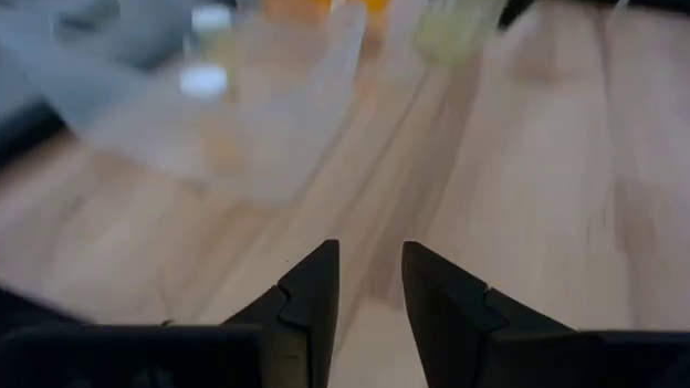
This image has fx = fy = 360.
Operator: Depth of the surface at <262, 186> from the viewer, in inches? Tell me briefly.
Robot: The estimated depth of the surface at <262, 186> from the camera is 9.4 in.
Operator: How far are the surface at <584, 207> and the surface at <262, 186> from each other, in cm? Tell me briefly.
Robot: Measured in 3D, the distance from the surface at <584, 207> to the surface at <262, 186> is 21.7 cm.
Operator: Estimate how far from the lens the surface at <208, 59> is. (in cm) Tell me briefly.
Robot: Seen from the camera, the surface at <208, 59> lies at a depth of 27.2 cm.
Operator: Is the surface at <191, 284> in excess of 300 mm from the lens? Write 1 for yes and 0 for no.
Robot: 0
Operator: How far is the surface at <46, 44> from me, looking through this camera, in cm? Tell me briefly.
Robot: The z-distance from the camera to the surface at <46, 44> is 23.3 cm.
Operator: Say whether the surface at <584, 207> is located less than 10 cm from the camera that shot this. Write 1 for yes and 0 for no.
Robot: 0
